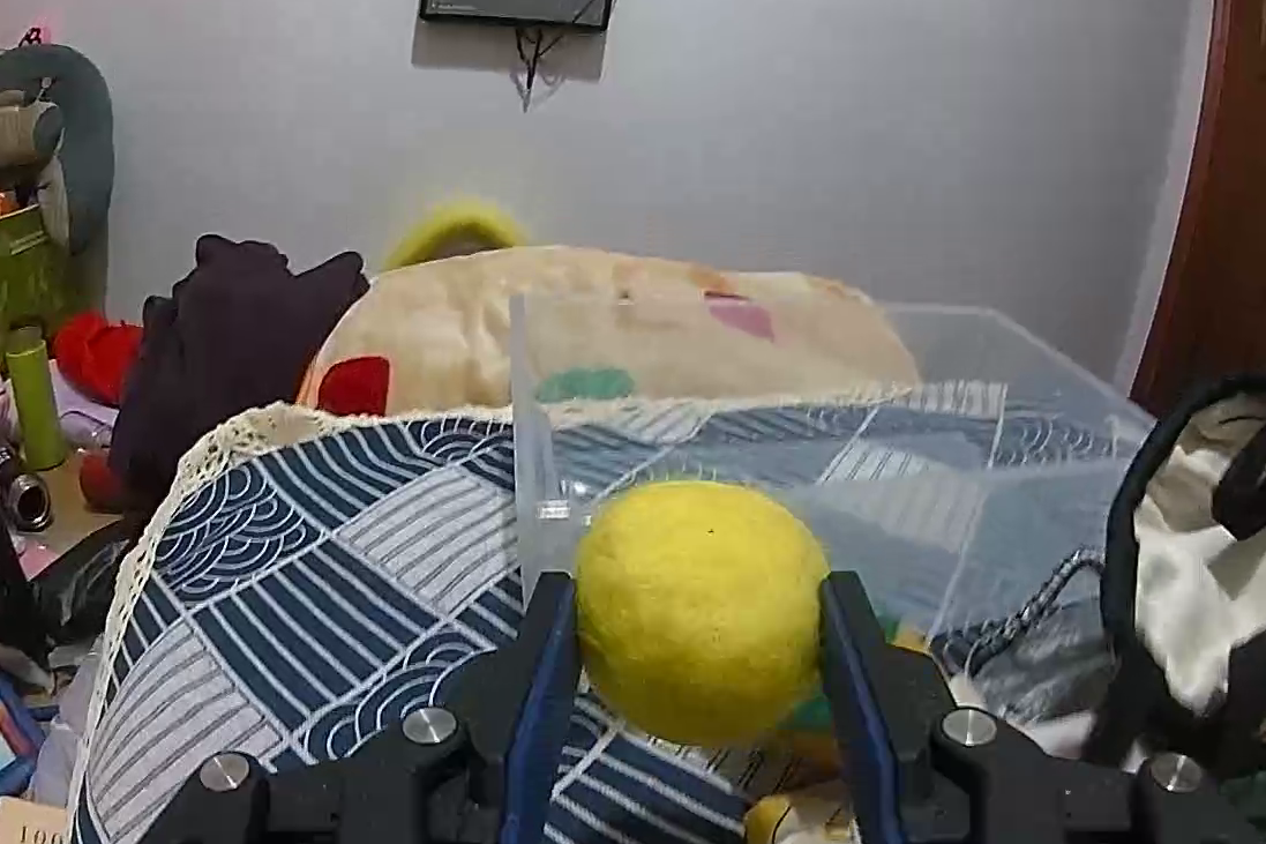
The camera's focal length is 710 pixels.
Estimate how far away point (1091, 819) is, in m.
0.06
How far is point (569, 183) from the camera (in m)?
1.51
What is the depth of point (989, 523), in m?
0.22
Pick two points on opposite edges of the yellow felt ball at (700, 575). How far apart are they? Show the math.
Physical size ≈ 4.5 cm
Edges: (684, 741), (710, 483)
Apparent size = √((710 - 684)² + (741 - 483)²) = 259 px
